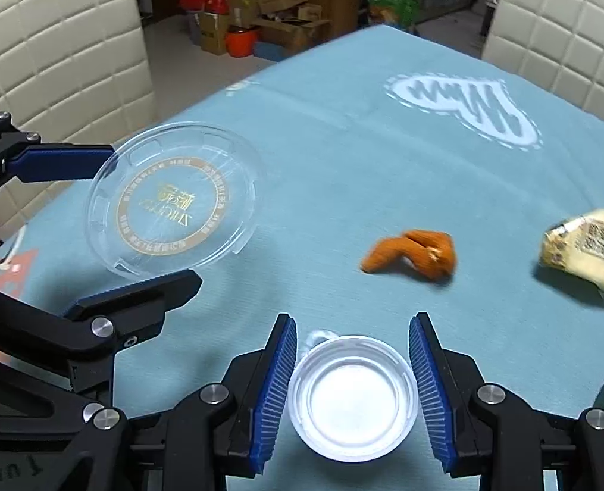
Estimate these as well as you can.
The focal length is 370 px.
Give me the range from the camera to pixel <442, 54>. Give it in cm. 41.6 centimeters
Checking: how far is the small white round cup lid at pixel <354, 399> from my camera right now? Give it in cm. 10.8 centimeters
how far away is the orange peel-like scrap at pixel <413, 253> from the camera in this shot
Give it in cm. 19.1 centimeters
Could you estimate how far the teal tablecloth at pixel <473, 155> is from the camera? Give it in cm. 27.4 centimeters
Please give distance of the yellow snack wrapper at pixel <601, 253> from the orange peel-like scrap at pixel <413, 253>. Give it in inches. 4.9 inches
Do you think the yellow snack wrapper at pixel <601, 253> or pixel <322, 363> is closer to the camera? Pixel <322, 363>
